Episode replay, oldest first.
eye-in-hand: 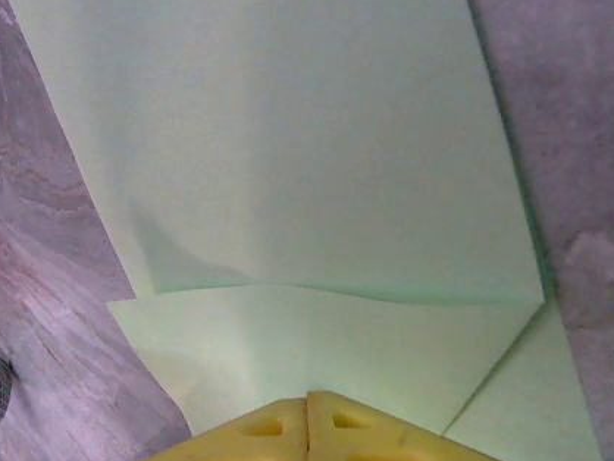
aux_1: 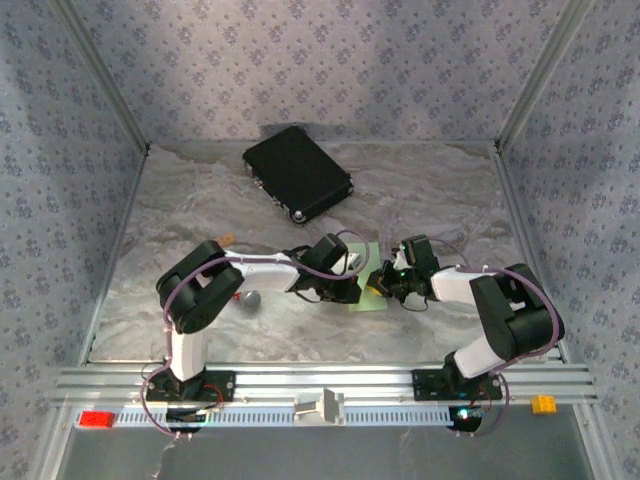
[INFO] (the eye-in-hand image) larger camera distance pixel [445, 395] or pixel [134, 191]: pixel [134, 191]
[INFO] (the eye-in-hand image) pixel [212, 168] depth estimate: 94mm
